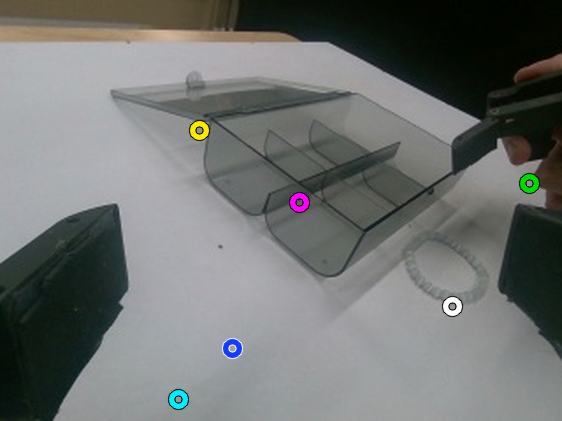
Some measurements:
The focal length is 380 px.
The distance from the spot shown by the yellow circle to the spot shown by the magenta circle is 145 millimetres.
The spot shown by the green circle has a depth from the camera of 434 millimetres.
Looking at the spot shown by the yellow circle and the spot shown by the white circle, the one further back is the spot shown by the yellow circle.
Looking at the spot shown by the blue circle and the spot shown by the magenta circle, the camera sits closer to the spot shown by the blue circle.
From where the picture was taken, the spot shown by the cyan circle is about 147 millimetres away.
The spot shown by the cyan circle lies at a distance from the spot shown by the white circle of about 171 millimetres.
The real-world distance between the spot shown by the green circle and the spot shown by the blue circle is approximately 411 millimetres.
